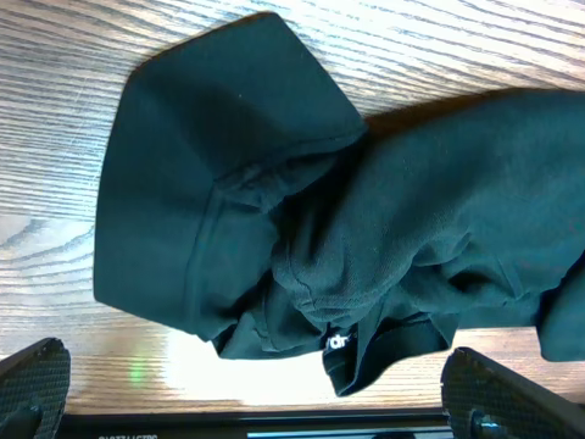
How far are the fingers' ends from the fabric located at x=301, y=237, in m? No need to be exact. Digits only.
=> 0.08
